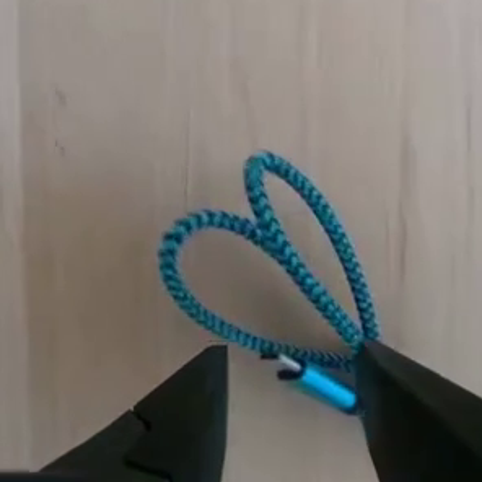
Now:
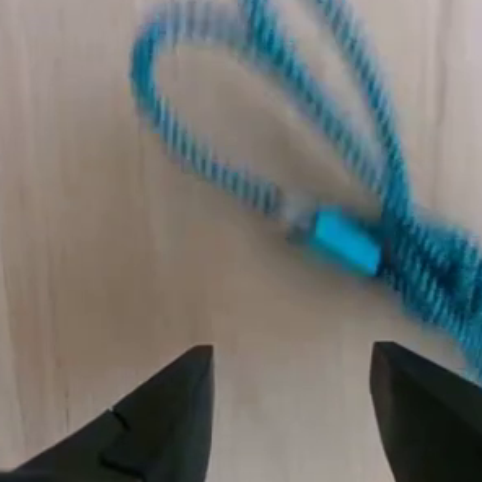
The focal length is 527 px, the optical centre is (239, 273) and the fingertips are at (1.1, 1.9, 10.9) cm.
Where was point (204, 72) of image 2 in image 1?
[217, 256]
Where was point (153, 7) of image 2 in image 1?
[170, 200]
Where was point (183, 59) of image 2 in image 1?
[201, 248]
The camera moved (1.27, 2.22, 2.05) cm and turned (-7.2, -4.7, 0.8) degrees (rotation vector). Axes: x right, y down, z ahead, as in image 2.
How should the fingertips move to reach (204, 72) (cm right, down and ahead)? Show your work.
In image 1: (217, 256)
Lens distortion: small
With the camera's turn undone = (217, 256) rotated by (7.2, 4.7, -0.8) degrees = (260, 189)
Shift in y = 189 - 72 = 117 px
Pixels from centre = 189 - 273 = -84 px
Depth = (focal length * move down - pixels from centre * move ahead) / shift = (527 * 2.22 - (-84) * 2.05) / 117 = (1169.94 - (-172.2)) / 117 = 1342.14 / 117 = 11.5 cm
Right of the camera = (x - centre x) * depth / focal length = (204 - 239) * 11.5 / 527 = -0.8 cm
Down from the camera = (y - centre y) * depth / focal length = (72 - 273) * 11.5 / 527 = -4.4 cm
From the fingertips = (right, down, depth) - fingertips = (-0.8, -4.4, 11.5) - (1.1, 1.9, 10.9) = (-1.9, -6.3, 0.6) cm
Between the fingers? no
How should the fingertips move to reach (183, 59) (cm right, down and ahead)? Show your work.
In image 1: (201, 248)
Lens distortion: small
With the camera's turn undone = (201, 248) rotated by (7.2, 4.7, -0.8) degrees = (243, 181)
Shift in y = 181 - 59 = 122 px
Pixels from centre = 181 - 273 = -92 px
Depth = (focal length * move down - pixels from centre * move ahead) / shift = (527 * 2.22 - (-92) * 2.05) / 122 = (1169.94 - (-188.6)) / 122 = 1358.54 / 122 = 11.1 cm
Right of the camera = (x - centre x) * depth / focal length = (183 - 239) * 11.1 / 527 = -1.2 cm
Down from the camera = (y - centre y) * depth / focal length = (59 - 273) * 11.1 / 527 = -4.5 cm
From the fingertips = (right, down, depth) - fingertips = (-1.2, -4.5, 11.1) - (1.1, 1.9, 10.9) = (-2.3, -6.4, 0.2) cm
Between the fingers? no
